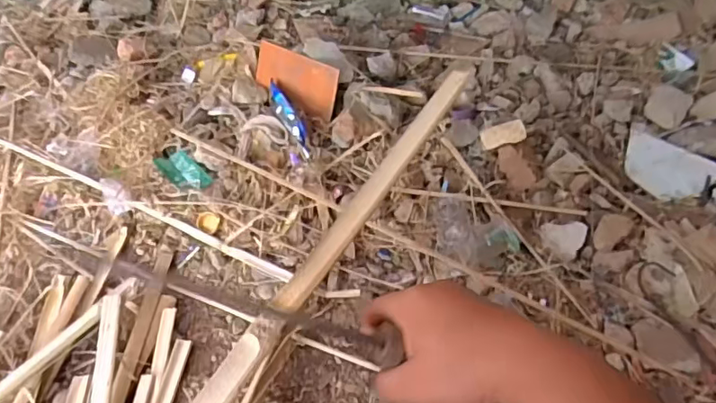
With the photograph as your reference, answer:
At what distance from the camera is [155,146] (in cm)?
102.4

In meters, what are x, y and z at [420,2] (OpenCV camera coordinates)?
(0.155, -0.493, 1.339)

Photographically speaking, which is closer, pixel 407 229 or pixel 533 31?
pixel 407 229

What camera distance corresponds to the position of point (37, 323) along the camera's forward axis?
0.88m

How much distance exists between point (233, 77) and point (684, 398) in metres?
0.97

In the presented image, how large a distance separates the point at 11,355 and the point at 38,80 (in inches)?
24.33

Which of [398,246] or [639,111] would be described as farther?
[639,111]

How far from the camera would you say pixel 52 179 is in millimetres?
1016

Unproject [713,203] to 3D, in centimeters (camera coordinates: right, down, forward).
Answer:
(61.5, 0.4, 93.6)

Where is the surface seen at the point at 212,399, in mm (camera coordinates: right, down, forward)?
(-92, 126, 343)

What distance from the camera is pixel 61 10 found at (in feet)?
4.44

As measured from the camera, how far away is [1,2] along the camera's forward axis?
142.7 cm

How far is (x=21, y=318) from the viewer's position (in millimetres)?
885

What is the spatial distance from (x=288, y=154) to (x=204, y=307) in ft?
1.06

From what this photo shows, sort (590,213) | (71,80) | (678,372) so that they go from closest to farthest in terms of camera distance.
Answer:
(678,372) → (590,213) → (71,80)

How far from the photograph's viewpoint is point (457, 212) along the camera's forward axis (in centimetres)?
93.6

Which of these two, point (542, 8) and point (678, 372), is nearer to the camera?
point (678, 372)

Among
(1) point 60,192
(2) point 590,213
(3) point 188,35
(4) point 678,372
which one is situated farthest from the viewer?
(3) point 188,35

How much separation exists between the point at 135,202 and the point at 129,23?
582mm

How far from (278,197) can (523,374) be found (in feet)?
2.37

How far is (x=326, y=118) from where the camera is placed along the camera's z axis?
1046 mm

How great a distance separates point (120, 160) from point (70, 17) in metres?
0.54

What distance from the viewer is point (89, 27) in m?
1.30
